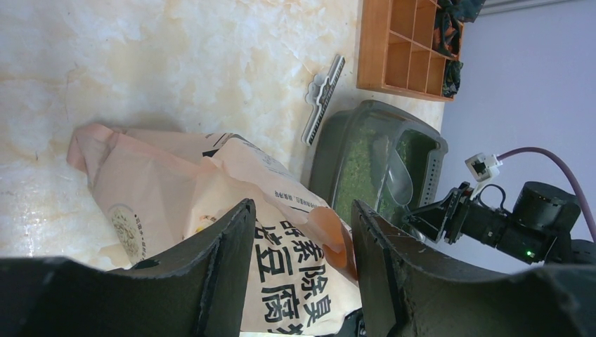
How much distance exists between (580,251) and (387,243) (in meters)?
0.493

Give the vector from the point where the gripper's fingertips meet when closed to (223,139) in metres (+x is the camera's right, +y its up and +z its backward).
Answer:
(-0.057, 0.040, -0.068)

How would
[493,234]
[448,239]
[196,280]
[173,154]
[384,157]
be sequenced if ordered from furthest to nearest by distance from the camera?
1. [448,239]
2. [493,234]
3. [384,157]
4. [173,154]
5. [196,280]

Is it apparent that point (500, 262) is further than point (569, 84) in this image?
Yes

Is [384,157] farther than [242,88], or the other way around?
[384,157]

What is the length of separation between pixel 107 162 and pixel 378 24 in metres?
0.425

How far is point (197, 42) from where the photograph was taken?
1.007ft

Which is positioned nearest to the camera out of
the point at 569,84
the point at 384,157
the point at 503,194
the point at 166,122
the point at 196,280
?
the point at 196,280

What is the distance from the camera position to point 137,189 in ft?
0.728

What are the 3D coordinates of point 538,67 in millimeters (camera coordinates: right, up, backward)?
(574, 248, -733)

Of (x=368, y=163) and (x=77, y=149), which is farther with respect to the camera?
(x=368, y=163)

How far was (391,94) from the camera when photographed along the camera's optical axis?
22.94 inches

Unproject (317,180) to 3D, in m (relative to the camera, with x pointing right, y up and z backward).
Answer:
(0.021, -0.017, -0.444)

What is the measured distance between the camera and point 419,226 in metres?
0.556

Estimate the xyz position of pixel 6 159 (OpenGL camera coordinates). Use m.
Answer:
(-0.217, 0.006, -0.220)

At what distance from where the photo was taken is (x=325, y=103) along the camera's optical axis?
17.76 inches

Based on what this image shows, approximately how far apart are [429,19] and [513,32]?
1.162 feet

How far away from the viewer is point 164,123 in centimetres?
29.7

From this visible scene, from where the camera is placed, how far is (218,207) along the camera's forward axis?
20.2cm

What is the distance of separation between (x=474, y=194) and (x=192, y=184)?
46.1 cm

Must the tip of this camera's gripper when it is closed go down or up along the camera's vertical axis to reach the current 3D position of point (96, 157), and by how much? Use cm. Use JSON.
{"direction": "up", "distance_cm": 2.8}

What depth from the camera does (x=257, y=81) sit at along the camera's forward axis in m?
0.368

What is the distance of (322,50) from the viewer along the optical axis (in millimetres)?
442

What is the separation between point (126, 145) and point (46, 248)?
0.111m

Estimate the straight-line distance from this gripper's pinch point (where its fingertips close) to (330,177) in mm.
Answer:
271

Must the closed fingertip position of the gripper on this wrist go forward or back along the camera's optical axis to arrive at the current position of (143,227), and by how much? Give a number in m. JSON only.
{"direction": "forward", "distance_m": 0.070}

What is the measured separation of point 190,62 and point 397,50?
1.270 feet
